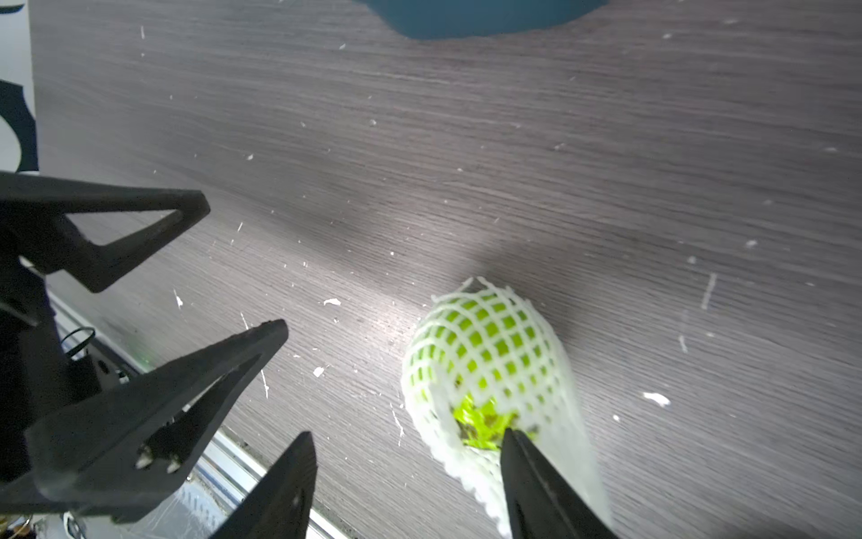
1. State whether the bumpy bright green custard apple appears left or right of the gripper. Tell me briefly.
Easy: right.
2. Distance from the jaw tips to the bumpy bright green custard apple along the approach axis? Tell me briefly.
About 3.6 centimeters, forward only.
